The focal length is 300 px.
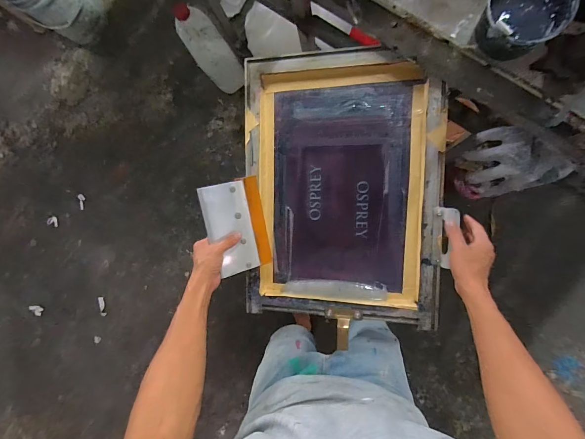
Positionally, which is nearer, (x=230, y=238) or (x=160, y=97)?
(x=230, y=238)

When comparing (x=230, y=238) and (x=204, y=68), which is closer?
(x=230, y=238)

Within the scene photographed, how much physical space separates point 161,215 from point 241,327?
669 mm

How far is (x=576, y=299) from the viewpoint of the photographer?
3.731 ft

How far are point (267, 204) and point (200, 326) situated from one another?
313 millimetres

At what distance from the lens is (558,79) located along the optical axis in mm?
461

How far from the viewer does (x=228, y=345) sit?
1.337 metres

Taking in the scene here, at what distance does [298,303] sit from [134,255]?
1.105m

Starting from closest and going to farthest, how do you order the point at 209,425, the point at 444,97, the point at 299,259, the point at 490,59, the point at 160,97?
the point at 490,59 → the point at 444,97 → the point at 299,259 → the point at 209,425 → the point at 160,97

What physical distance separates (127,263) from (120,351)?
451 millimetres

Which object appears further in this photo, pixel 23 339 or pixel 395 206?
pixel 23 339

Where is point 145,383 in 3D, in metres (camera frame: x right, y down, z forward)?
(-0.200, 0.223, 0.402)

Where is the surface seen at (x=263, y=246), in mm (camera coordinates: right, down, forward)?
(-66, 60, 660)

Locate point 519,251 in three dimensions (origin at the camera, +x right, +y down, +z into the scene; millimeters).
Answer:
(907, 129, 1182)

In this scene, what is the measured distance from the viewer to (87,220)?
1518mm

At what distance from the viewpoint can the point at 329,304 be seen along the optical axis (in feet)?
2.234

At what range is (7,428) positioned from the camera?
58.66 inches

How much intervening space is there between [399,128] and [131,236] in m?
1.356

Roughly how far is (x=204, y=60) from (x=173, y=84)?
0.376m

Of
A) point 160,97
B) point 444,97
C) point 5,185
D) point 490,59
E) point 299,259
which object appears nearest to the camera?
point 490,59

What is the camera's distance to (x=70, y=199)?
153.4 centimetres

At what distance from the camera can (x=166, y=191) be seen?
145.9 centimetres

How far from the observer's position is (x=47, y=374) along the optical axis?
152.1cm
